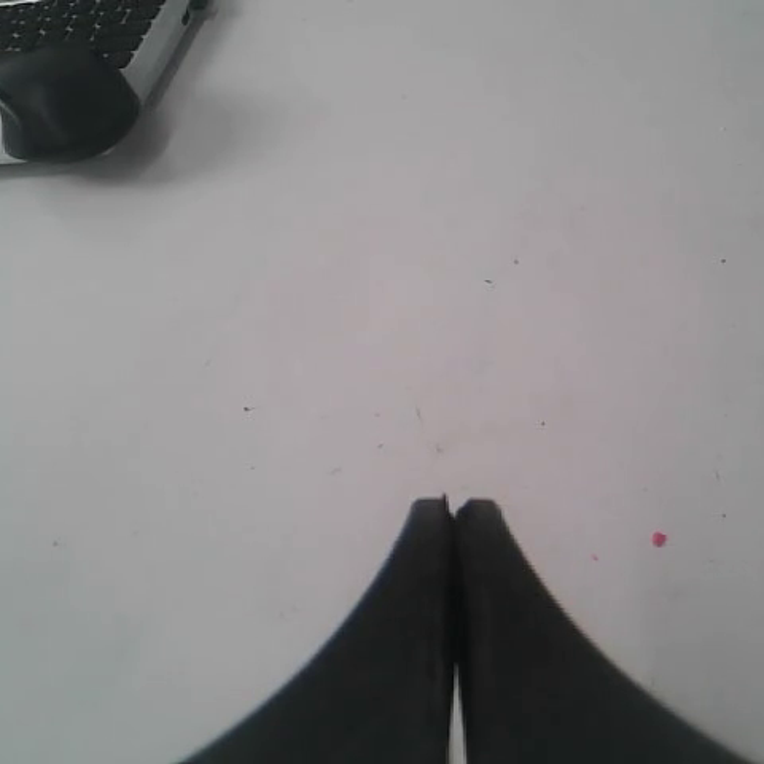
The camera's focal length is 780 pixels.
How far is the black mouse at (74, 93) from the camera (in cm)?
37.8
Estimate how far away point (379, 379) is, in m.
0.288
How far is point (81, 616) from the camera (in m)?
0.240
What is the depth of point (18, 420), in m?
0.299
